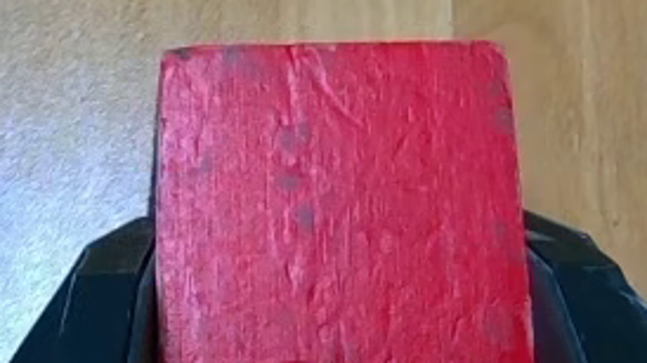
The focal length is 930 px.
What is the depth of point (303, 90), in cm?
10.9
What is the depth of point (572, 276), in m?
0.101
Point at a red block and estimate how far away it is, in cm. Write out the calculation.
Location: (343, 274)
Opposite edges: (156, 233), (520, 226)
Apparent size = sqrt((520 - 156)^2 + (233 - 226)^2) = 364 px
True size ≈ 4.1 cm
Distance = focal length * true size / apparent size = 930 * 4.1 / 364 = 10.5 cm
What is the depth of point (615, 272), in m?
0.103
